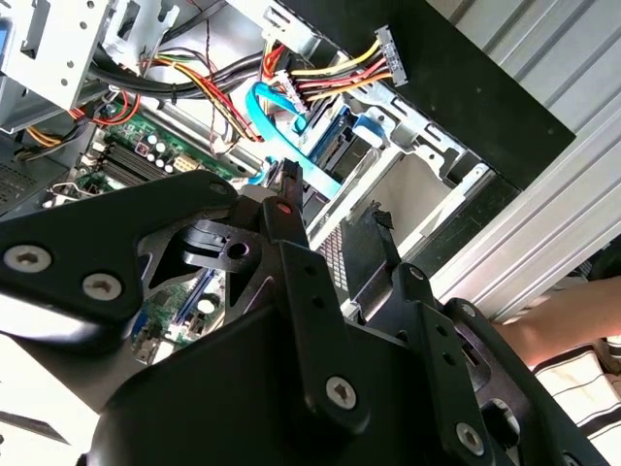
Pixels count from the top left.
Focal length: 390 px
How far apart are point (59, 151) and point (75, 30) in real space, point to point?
Approx. 9.4 in.
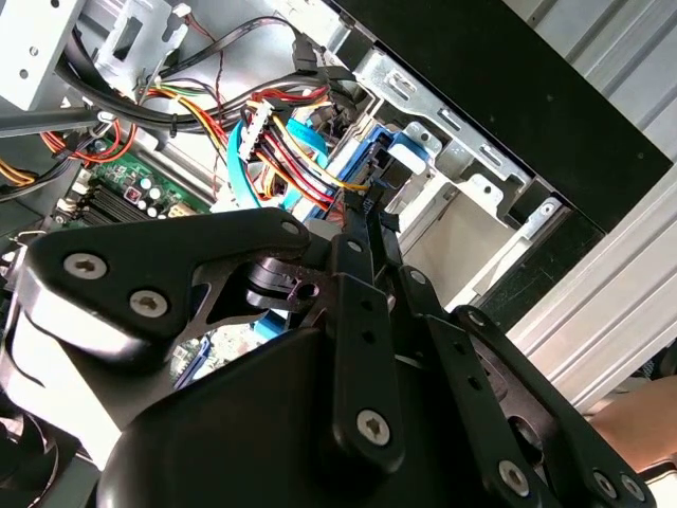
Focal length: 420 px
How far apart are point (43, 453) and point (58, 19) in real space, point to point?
Approx. 13.4 in.
